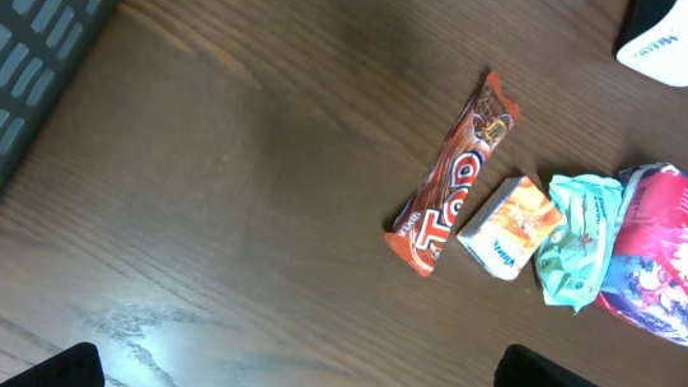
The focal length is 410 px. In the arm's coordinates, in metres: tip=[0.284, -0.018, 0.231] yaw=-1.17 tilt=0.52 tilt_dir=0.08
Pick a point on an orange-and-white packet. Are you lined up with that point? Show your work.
Orange-and-white packet: at (424, 224)
Spot straight below the gripper: (243, 274)
Gap right in the image ≈ 0.138 m
Gap up in the image ≈ 0.040 m
Image right, in the arm's axes = (cos(yaw), sin(yaw)) = (cos(-1.17), sin(-1.17)) = (0.390, -0.921)
Image up, in the arm's axes = (-sin(yaw), cos(yaw)) = (0.921, 0.390)
Move = gap right × image right + gap up × image up = 0.138 × (0.390, -0.921) + 0.040 × (0.921, 0.390) = (0.091, -0.111) m
New position = tip + move = (0.284, -0.018) + (0.091, -0.111) = (0.375, -0.129) m
Distance to move = √(0.091² + (-0.111)²) = 0.144 m
Lined up (within 0.02 m)? 0.144 ≥ 0.02, so no
